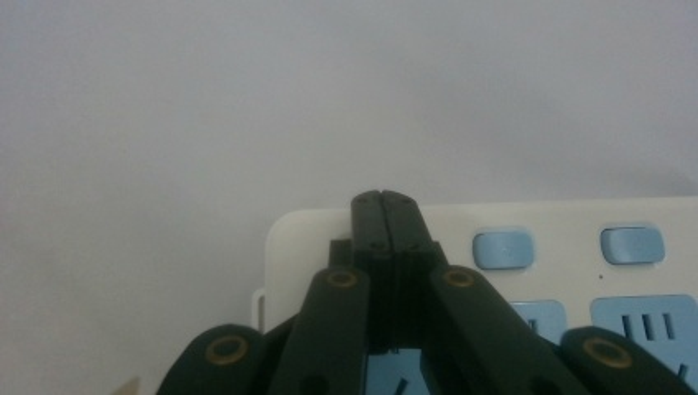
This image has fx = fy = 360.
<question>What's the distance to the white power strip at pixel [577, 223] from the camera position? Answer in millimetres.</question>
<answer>116 millimetres.</answer>
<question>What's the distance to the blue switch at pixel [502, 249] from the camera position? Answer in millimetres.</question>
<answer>111 millimetres.</answer>
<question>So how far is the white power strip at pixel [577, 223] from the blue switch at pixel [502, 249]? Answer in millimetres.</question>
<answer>28 millimetres.</answer>
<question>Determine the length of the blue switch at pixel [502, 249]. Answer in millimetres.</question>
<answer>19 millimetres.</answer>
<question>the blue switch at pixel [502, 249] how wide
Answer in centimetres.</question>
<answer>1.2 centimetres.</answer>
